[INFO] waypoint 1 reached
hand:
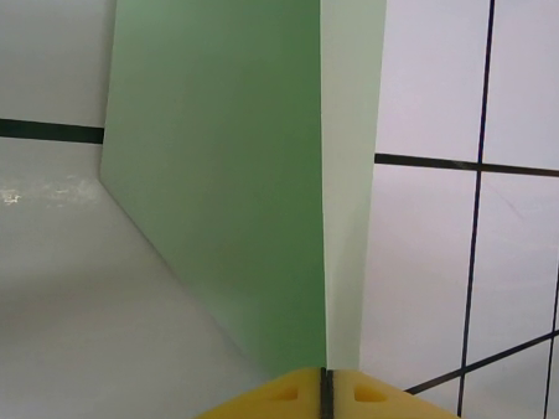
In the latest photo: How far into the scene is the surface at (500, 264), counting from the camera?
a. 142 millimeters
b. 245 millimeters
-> b. 245 millimeters
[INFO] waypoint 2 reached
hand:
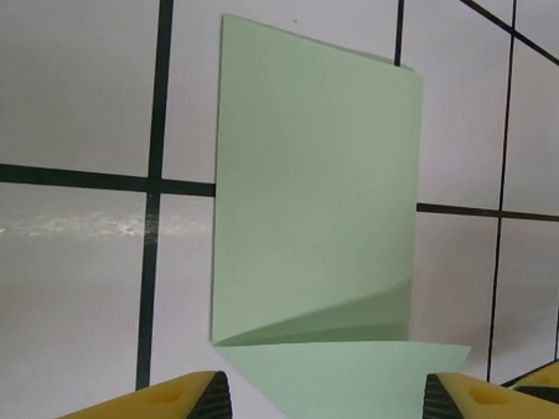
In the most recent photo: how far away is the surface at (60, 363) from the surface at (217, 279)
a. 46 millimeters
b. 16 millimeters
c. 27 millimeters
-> a. 46 millimeters
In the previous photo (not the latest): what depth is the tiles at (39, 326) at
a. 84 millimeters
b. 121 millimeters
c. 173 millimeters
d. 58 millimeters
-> b. 121 millimeters
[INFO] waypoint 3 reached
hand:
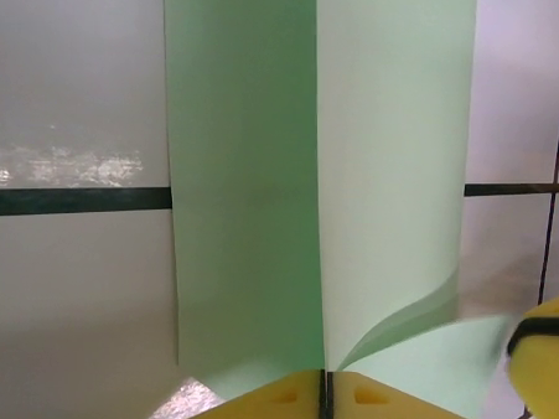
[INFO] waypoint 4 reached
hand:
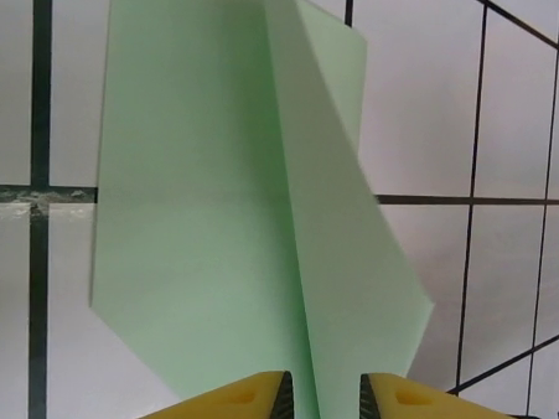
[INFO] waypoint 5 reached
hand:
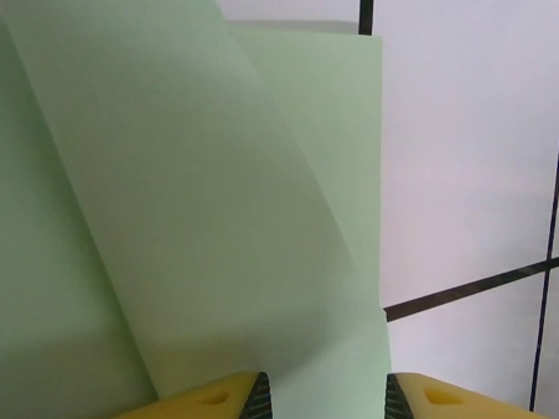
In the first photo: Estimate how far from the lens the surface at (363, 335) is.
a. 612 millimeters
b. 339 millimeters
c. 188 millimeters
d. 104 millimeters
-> c. 188 millimeters
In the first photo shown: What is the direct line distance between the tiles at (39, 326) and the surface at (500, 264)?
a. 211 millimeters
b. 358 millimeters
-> a. 211 millimeters
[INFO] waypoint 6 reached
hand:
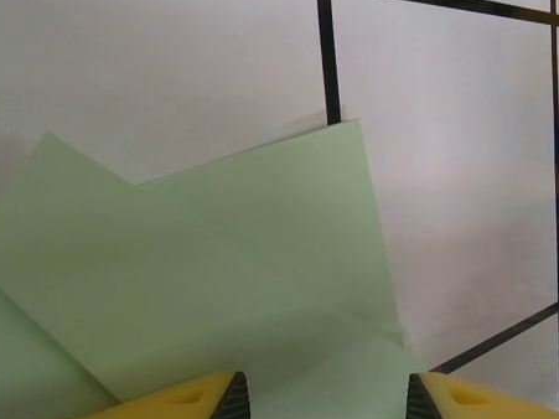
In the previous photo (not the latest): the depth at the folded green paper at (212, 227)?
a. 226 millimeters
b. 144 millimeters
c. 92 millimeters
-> c. 92 millimeters
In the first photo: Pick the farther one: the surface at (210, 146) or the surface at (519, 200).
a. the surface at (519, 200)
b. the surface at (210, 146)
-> a. the surface at (519, 200)
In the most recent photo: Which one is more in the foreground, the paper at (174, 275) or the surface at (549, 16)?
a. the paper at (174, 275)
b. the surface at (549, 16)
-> a. the paper at (174, 275)
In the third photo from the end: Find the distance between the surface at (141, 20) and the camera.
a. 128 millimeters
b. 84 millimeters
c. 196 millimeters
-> a. 128 millimeters
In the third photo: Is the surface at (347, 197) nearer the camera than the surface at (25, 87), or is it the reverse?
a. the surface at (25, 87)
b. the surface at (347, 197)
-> a. the surface at (25, 87)
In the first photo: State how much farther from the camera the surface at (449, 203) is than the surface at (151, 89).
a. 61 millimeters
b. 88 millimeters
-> b. 88 millimeters
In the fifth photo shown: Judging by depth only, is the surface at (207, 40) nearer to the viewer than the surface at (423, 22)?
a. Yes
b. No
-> a. Yes
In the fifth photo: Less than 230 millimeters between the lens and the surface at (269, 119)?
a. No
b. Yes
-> b. Yes
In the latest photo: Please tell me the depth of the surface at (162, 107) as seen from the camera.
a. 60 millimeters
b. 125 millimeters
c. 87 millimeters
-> c. 87 millimeters
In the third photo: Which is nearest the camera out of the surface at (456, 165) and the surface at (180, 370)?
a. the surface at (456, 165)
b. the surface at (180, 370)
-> b. the surface at (180, 370)
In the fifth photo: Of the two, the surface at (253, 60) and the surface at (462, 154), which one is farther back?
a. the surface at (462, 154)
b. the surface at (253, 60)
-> a. the surface at (462, 154)
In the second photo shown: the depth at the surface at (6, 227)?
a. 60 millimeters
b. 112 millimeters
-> b. 112 millimeters
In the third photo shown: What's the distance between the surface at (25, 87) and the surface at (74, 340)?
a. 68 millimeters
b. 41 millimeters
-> b. 41 millimeters
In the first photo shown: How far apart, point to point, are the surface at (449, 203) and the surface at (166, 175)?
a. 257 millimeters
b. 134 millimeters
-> b. 134 millimeters
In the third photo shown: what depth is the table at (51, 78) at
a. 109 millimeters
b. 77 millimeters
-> b. 77 millimeters
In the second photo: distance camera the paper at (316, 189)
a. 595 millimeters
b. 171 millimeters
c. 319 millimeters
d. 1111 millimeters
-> b. 171 millimeters
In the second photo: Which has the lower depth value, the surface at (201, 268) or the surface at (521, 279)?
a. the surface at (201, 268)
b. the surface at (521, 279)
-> a. the surface at (201, 268)
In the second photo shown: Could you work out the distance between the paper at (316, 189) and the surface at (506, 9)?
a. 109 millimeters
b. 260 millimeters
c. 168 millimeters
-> c. 168 millimeters
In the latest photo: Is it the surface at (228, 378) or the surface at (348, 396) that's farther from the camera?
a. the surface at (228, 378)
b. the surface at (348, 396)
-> b. the surface at (348, 396)
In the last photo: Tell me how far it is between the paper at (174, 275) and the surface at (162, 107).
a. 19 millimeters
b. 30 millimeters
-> b. 30 millimeters
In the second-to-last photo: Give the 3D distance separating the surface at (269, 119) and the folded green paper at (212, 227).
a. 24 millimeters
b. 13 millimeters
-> a. 24 millimeters
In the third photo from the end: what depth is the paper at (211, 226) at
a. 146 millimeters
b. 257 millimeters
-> a. 146 millimeters
